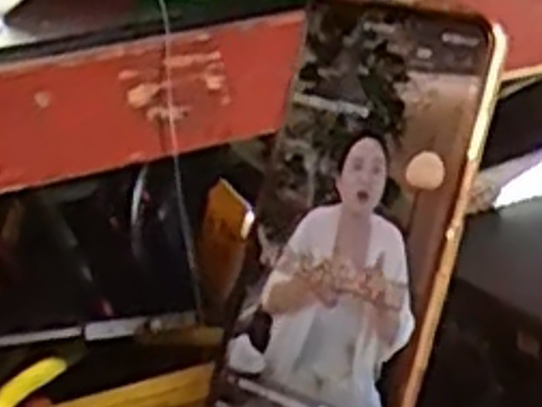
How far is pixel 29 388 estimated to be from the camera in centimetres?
58.3

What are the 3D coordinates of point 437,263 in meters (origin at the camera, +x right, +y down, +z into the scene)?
(0.050, 0.018, 0.363)

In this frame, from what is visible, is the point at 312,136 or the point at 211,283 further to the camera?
the point at 211,283

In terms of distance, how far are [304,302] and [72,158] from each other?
13.4cm

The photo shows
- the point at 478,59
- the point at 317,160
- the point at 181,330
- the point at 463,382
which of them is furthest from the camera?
the point at 181,330

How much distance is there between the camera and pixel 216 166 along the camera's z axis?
565 mm

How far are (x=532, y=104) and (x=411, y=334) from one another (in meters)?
0.545

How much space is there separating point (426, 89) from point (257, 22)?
0.147m

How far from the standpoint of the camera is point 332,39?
1.322 feet

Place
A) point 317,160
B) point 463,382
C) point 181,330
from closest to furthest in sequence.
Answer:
point 317,160
point 463,382
point 181,330

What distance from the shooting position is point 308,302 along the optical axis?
0.392 m

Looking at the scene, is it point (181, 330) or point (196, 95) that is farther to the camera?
point (181, 330)

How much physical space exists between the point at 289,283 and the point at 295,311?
1.0 cm

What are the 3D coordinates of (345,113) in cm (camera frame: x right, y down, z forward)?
(2.4, -2.9, 39.6)

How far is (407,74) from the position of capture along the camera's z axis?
37.9 cm

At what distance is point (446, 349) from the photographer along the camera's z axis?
0.457 m

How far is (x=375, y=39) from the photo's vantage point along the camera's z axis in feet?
1.281

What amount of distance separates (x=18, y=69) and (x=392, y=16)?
6.20 inches

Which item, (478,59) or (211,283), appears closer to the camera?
(478,59)

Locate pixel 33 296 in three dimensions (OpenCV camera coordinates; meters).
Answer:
(-0.128, 0.050, 0.660)

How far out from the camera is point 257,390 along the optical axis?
395mm

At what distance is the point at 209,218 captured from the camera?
58.3cm

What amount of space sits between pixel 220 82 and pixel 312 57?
3.89 inches
